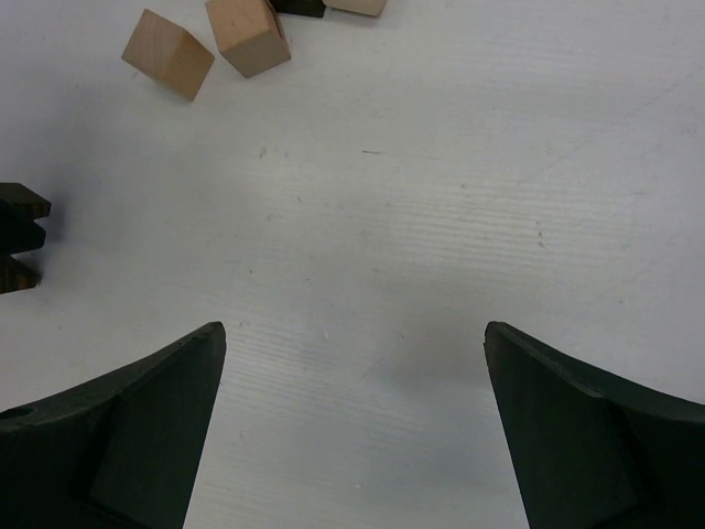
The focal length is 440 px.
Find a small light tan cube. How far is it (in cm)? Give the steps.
Location: (250, 39)
Opposite edges: (217, 43), (278, 20)
Span in the image = √((278 − 217)² + (43 − 20)²) = 65 px
Real span ≈ 3.4 cm
Distance = focal length × real span / span in the image = 440 × 3.4 / 65 = 23.0 cm
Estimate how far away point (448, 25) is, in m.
0.220
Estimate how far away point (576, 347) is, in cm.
20.2
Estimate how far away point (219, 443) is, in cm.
24.0
